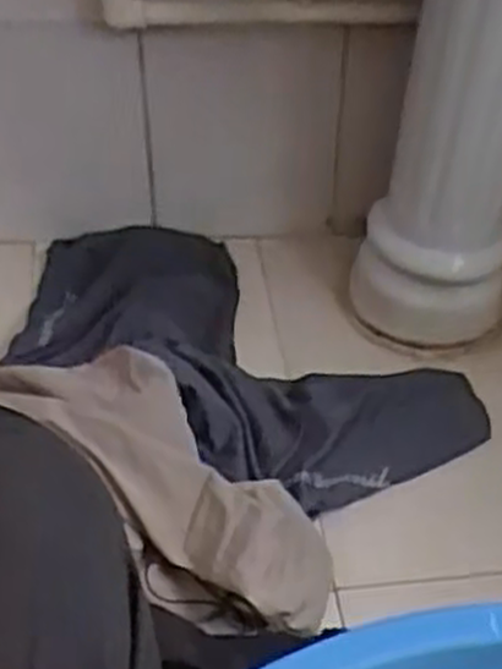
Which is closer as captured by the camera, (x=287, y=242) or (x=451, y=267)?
(x=451, y=267)

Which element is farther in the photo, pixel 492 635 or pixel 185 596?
pixel 185 596

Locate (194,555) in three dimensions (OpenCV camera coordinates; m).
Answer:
(-0.053, 0.209, 0.913)

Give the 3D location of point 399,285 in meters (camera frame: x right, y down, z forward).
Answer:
(0.185, -0.060, 1.209)

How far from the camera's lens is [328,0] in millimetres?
1143

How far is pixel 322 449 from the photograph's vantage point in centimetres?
105.4

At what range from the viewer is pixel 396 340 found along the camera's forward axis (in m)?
1.235

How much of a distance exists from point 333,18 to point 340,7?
0.036 m

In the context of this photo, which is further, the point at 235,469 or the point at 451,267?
the point at 451,267

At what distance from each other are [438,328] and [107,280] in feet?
1.363

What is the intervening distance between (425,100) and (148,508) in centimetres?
52.0

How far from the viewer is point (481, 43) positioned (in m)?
0.989

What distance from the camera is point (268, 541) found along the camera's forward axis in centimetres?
86.7

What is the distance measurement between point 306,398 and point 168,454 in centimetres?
18.2

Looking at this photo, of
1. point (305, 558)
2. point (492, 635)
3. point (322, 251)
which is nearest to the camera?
point (492, 635)

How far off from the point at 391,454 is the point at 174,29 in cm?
55.9

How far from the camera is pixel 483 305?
1.176m

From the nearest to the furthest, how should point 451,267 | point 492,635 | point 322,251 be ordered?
point 492,635 → point 451,267 → point 322,251

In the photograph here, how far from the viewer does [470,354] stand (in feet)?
3.947

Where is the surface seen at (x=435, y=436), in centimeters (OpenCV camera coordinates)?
(20.6, 11.4, 107.5)

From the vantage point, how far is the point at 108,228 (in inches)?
54.96

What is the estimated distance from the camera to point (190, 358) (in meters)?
1.134

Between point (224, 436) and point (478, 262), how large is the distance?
0.368 metres
